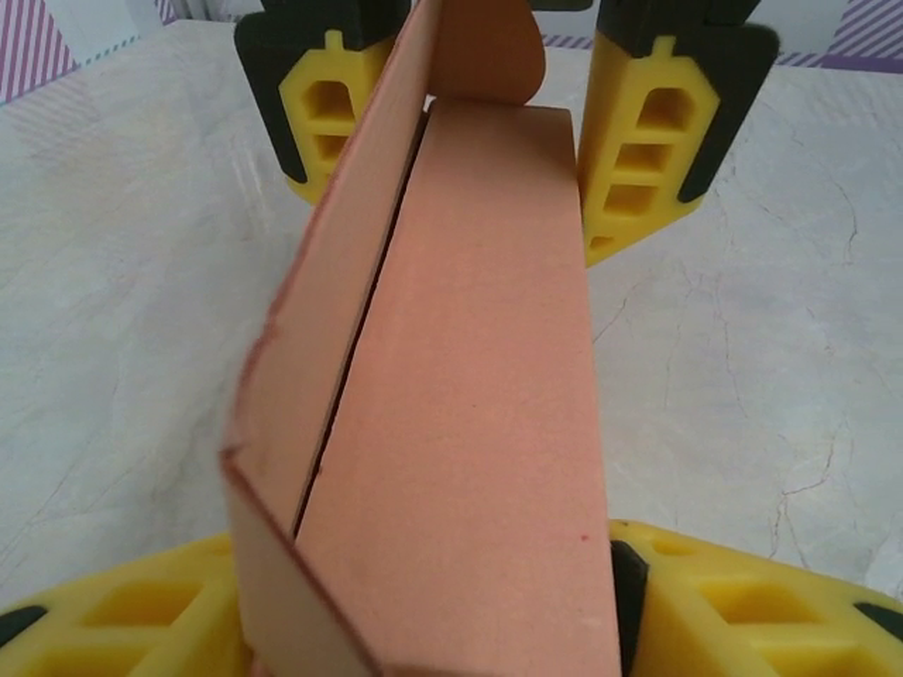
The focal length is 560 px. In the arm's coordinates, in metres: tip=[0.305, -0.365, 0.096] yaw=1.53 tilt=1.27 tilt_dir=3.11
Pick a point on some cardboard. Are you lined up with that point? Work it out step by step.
Cardboard: at (456, 529)
Going straight down, the gripper lands at: (448, 549)
Error right in the picture ≈ 0.001 m
Error up in the picture ≈ -0.009 m, after correcting for the viewing angle (in raw pixels, the point is above the landing spot)
Picture right, in the arm's axes = (cos(yaw), sin(yaw)) = (cos(1.53), sin(1.53)) = (0.041, 0.999)
Picture up, in the arm's axes = (-sin(yaw), cos(yaw)) = (-0.999, 0.041)
Move = error right * picture right + error up * picture up = 0.001 * (0.041, 0.999) + (-0.009) * (-0.999, 0.041) = (0.009, 0.001) m
Target = tip + move = (0.305, -0.365) + (0.009, 0.001) = (0.314, -0.364) m
Distance to move = sqrt(0.009^2 + 0.001^2) = 0.009 m
Lined up (within 0.02 m)? 0.009 < 0.02, so yes
